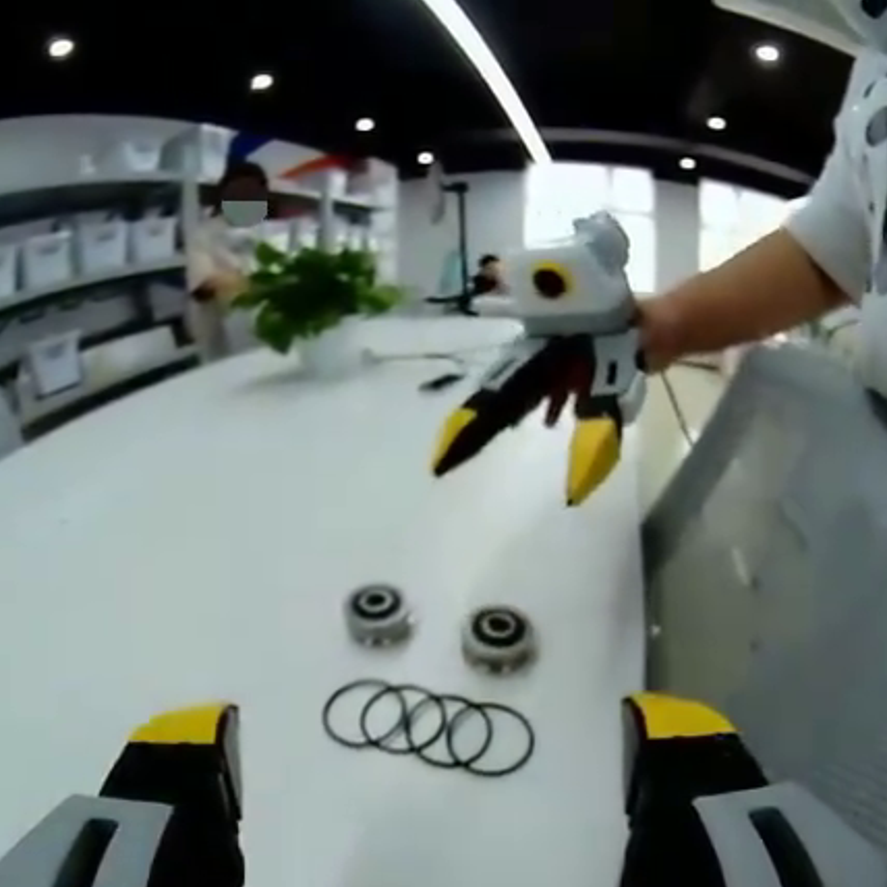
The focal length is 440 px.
1. Depth of the potted plant at column 311, row 293 from the viewer, in inches? A rough figure will do.
31 in
2. How far away from the viewer does the small metal wheel at column 380, row 620 sit, in inches? A rough figure will do.
10 in
